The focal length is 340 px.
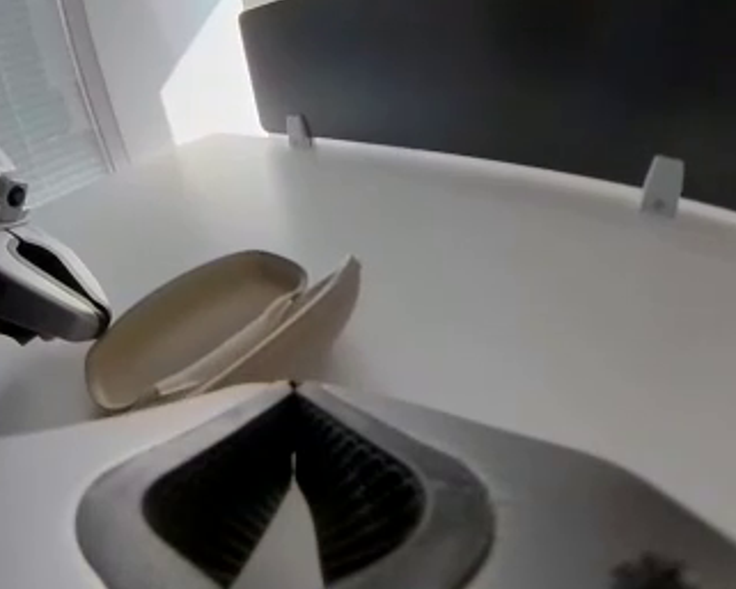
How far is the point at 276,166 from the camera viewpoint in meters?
0.507

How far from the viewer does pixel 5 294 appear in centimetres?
14.1

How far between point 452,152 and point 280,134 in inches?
13.29

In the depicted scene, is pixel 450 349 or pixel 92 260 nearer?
pixel 450 349

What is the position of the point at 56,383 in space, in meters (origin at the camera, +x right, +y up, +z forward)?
(-0.233, -0.085, 0.207)

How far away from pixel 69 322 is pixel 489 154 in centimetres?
45.6

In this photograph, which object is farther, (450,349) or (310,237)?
(310,237)

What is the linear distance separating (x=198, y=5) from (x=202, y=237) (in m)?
0.684

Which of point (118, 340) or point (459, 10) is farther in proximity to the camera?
point (459, 10)

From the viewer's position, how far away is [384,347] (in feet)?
0.798

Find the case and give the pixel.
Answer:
(214, 317)

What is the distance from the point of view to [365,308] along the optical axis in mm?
270

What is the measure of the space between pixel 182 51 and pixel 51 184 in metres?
0.439

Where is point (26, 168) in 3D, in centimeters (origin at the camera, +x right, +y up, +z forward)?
(-68.6, 21.6, 45.5)

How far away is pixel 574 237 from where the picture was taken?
317 mm

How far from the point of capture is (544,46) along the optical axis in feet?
0.952

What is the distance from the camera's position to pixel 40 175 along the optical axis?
48.4 centimetres

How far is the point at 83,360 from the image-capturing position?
0.739 feet
